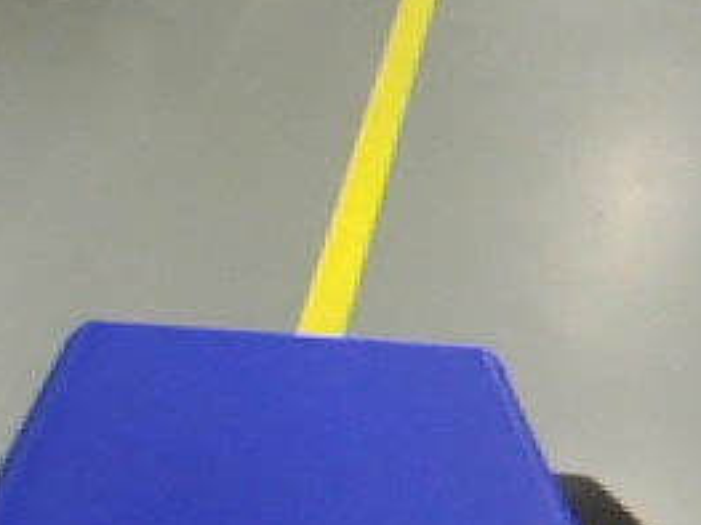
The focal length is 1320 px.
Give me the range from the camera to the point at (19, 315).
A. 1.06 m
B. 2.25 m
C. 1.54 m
C. 1.54 m
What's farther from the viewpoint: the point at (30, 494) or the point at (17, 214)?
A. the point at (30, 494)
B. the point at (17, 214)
B. the point at (17, 214)
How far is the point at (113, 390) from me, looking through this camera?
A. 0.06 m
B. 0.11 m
B. 0.11 m
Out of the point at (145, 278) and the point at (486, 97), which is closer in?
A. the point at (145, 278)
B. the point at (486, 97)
A. the point at (145, 278)
